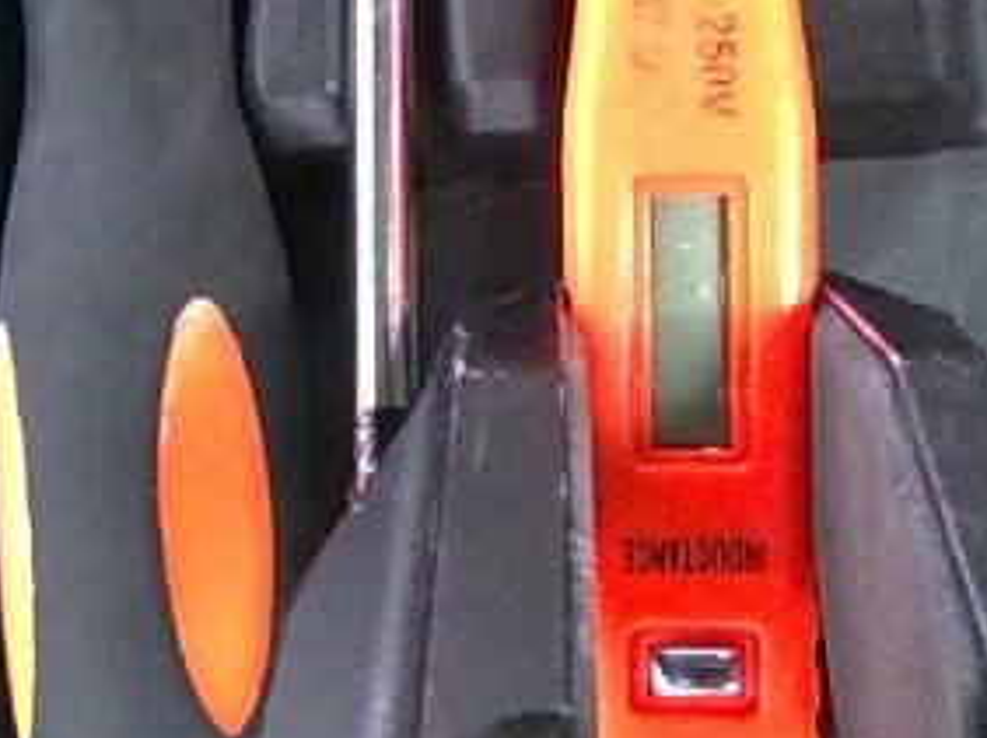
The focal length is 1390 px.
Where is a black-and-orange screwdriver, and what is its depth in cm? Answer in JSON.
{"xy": [141, 463], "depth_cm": 9.7}
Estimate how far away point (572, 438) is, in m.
0.077
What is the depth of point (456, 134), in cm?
10.7
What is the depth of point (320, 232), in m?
0.109
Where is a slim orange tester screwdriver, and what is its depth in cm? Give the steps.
Pixel: (684, 211)
Endpoints: (564, 193), (816, 191)
Span in the image = sqrt((816 - 564)^2 + (193 - 191)^2) = 252 px
True span ≈ 1.7 cm
Depth = focal length * true span / span in the image = 1390 * 1.7 / 252 = 9.4 cm
